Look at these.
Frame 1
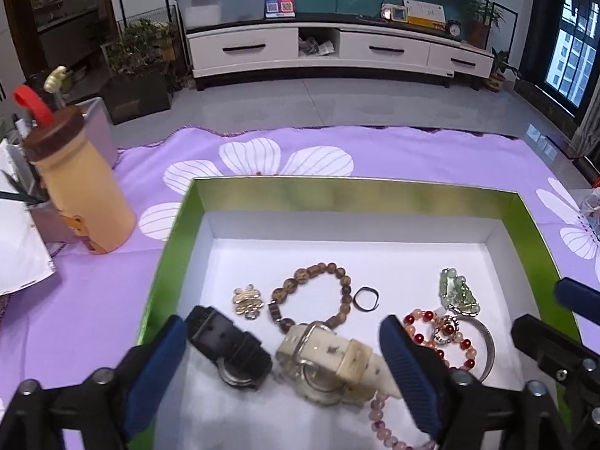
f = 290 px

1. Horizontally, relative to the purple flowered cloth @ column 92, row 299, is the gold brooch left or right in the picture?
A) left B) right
B
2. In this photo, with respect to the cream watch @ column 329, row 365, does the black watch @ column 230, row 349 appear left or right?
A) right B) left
B
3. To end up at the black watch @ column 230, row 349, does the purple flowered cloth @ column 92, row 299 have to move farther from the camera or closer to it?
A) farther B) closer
B
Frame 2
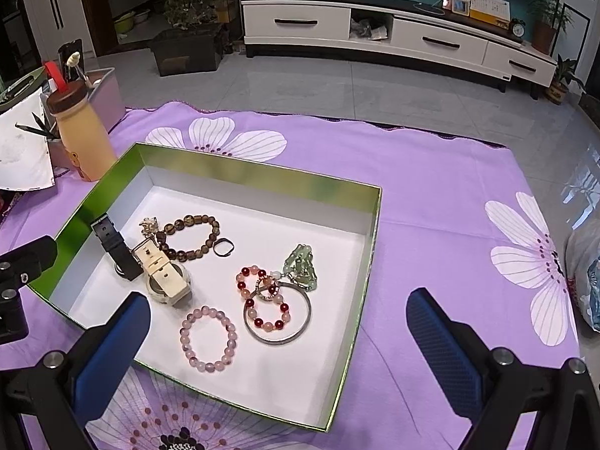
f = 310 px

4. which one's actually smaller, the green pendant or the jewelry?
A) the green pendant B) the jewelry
A
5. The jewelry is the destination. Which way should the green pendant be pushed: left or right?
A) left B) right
A
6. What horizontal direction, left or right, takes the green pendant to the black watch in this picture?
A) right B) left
B
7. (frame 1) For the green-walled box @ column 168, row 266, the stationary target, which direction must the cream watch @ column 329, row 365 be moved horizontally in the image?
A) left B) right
A
